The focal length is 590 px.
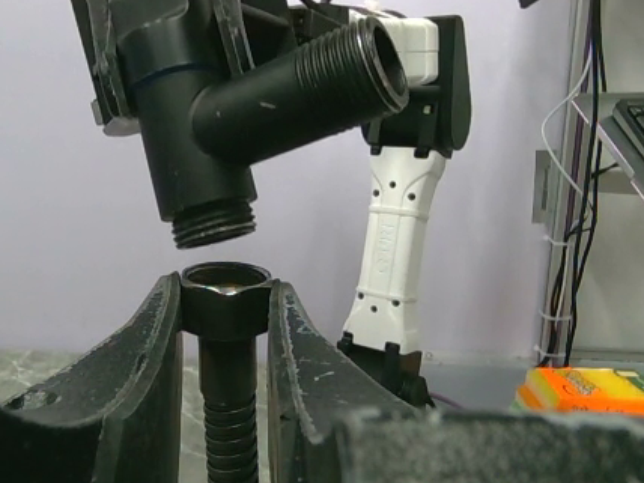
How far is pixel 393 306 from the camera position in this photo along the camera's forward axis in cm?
56.9

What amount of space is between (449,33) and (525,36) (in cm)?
35.2

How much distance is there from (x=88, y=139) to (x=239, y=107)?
0.807 metres

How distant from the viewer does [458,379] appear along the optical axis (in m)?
0.840

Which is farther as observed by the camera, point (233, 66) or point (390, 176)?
point (390, 176)

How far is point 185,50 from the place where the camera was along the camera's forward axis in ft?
0.430

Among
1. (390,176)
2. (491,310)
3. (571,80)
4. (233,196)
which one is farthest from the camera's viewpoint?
(491,310)

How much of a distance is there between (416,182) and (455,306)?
387mm

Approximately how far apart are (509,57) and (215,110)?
2.573 feet

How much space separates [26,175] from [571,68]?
791 mm

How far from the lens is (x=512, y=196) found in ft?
2.847

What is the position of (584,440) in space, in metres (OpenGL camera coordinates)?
(0.016, -0.012, -0.038)

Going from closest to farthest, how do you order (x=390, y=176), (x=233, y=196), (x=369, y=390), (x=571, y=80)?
(x=369, y=390), (x=233, y=196), (x=390, y=176), (x=571, y=80)

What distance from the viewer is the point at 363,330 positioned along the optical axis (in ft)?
1.888

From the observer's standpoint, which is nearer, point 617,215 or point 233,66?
point 233,66

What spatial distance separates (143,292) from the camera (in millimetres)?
903

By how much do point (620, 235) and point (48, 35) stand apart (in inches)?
35.64

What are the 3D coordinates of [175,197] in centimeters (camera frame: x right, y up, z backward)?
(-3.4, 1.0, -13.2)

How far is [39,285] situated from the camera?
909mm

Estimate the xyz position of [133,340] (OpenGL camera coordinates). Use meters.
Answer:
(-0.033, -0.017, -0.099)

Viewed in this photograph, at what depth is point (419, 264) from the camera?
58.5cm

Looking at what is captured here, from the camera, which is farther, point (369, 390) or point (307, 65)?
point (307, 65)

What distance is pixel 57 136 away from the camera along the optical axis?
0.848 m
